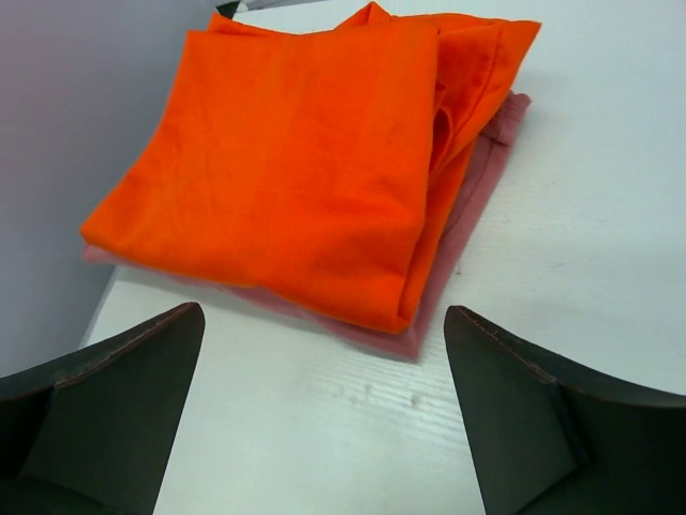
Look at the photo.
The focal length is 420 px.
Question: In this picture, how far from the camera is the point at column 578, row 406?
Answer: Roughly 6.7cm

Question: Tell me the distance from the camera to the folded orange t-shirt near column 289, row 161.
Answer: Roughly 23.5cm

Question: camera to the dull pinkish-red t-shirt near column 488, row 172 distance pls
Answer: Roughly 27.7cm

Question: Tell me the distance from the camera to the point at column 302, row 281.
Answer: Roughly 21.8cm

